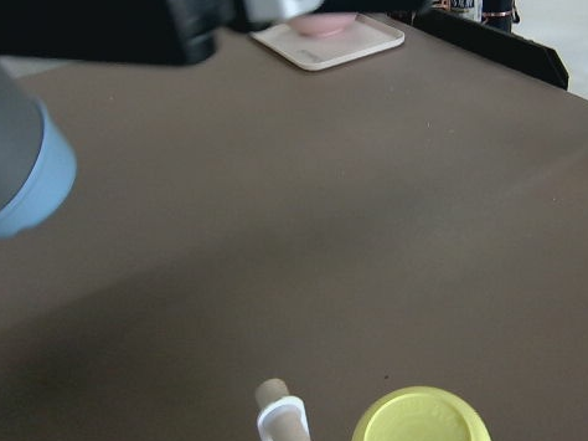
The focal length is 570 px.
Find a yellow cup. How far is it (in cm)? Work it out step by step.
Location: (417, 426)
Endpoints: (356, 426), (484, 426)
Apparent span = 484 - 356 = 128 px
Actual span ≈ 5.2 cm
Depth = focal length · actual span / apparent span = 570 · 5.2 / 128 = 23.2 cm
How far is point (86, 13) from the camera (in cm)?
13.8
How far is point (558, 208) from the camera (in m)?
0.604
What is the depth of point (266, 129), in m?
0.826
